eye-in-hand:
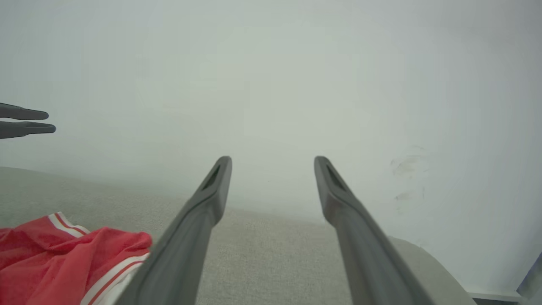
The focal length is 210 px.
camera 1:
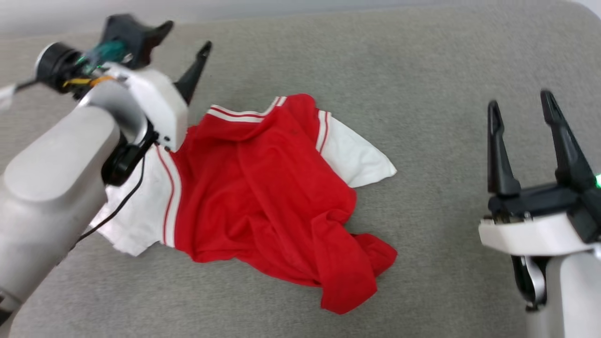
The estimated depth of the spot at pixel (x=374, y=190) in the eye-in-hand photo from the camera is 581 millimetres.
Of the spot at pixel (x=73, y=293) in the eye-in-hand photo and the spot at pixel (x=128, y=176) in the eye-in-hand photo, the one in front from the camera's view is the spot at pixel (x=73, y=293) in the eye-in-hand photo.
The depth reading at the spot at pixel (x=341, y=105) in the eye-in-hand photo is 530 millimetres.
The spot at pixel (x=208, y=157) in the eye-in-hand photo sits 591 millimetres from the camera.
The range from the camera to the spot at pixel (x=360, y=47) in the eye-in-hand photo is 495 millimetres.
